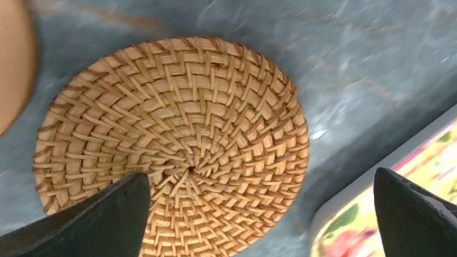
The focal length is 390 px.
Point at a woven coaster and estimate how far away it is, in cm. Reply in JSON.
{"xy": [179, 112], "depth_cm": 14.0}
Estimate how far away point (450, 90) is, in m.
0.184
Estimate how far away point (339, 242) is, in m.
0.202
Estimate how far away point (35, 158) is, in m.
0.132
